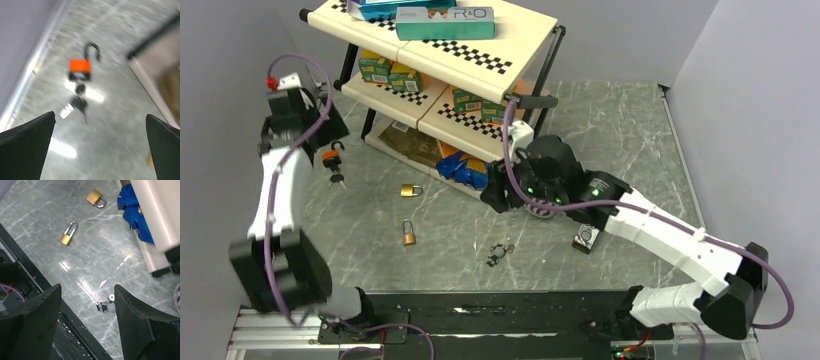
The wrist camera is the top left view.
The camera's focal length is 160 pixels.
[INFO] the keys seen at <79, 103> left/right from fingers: left: 5.3 cm
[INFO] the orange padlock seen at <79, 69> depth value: 32.2 cm
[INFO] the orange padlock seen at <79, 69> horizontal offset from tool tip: left: 5.2 cm
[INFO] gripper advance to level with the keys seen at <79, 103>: 12.2 cm
